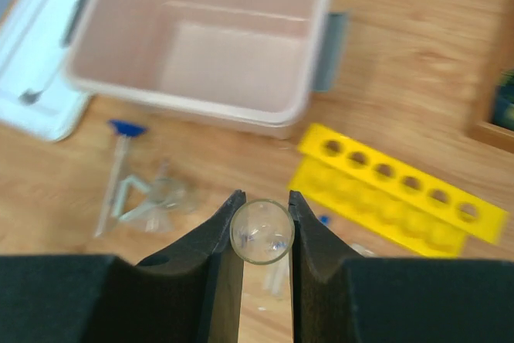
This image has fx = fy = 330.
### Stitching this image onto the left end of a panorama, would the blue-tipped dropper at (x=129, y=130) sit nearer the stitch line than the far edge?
no

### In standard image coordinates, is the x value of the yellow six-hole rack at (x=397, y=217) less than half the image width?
no

